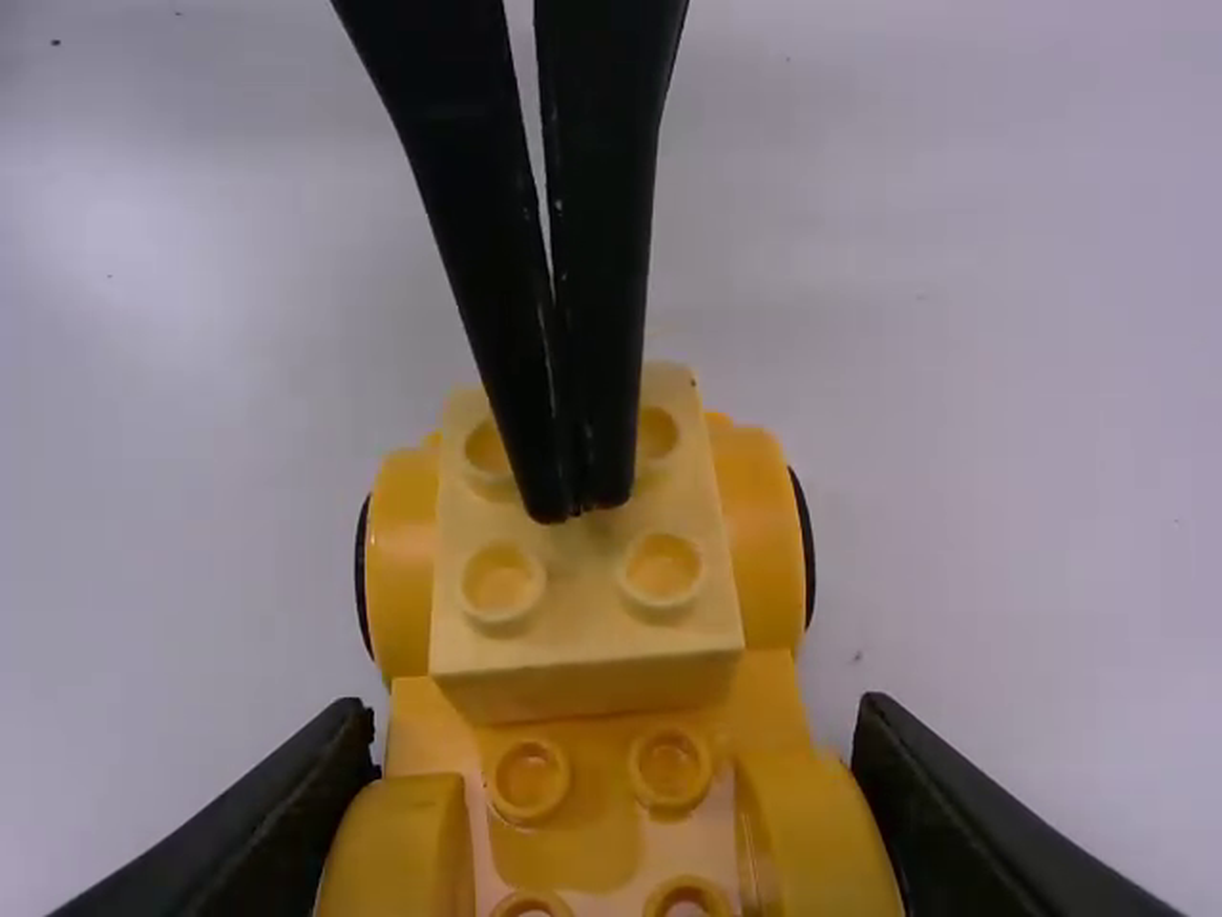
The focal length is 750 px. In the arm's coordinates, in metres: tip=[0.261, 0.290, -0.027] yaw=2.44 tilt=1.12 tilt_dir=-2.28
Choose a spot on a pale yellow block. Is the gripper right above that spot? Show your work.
Pale yellow block: at (575, 629)
Spot straight below the gripper: (618, 742)
Error right in the picture ≈ -0.005 m
Error up in the picture ≈ 0.003 m
Picture right, in the arm's axes = (cos(yaw), sin(yaw)) = (cos(2.44), sin(2.44)) = (-0.764, 0.645)
Picture up, in the arm's axes = (-sin(yaw), cos(yaw)) = (-0.645, -0.764)
Move = error right * picture right + error up * picture up = -0.005 * (-0.764, 0.645) + 0.003 * (-0.645, -0.764) = (0.002, -0.006) m
Goal = tip + move = (0.261, 0.290) + (0.002, -0.006) = (0.263, 0.284) m
Length of the move = sqrt(0.002^2 + (-0.006)^2) = 0.006 m
Lined up (within 0.02 m)? 0.006 < 0.02, so yes
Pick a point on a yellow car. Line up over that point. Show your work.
Yellow car: at (776, 717)
Spot straight below the gripper: (618, 742)
Error right in the picture ≈ 0.018 m
Error up in the picture ≈ 0.000 m
Picture right, in the arm's axes = (cos(yaw), sin(yaw)) = (cos(2.44), sin(2.44)) = (-0.764, 0.645)
Picture up, in the arm's axes = (-sin(yaw), cos(yaw)) = (-0.645, -0.764)
Move = error right * picture right + error up * picture up = 0.018 * (-0.764, 0.645) + 0.000 * (-0.645, -0.764) = (-0.014, 0.012) m
Goal = tip + move = (0.261, 0.290) + (-0.014, 0.012) = (0.247, 0.302) m
Length of the move = sqrt((-0.014)^2 + 0.012^2) = 0.018 m
Already lined up (within 0.02 m)? 0.018 < 0.02, so yes
